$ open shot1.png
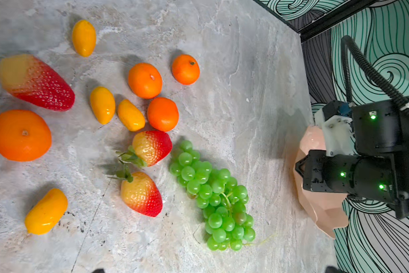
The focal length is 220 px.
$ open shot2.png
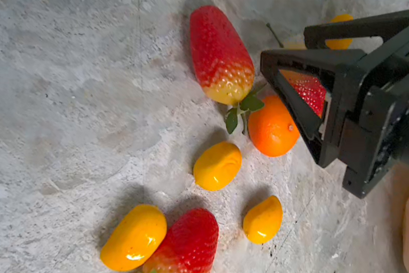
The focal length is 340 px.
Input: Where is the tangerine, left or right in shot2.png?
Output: right
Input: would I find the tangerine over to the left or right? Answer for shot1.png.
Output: left
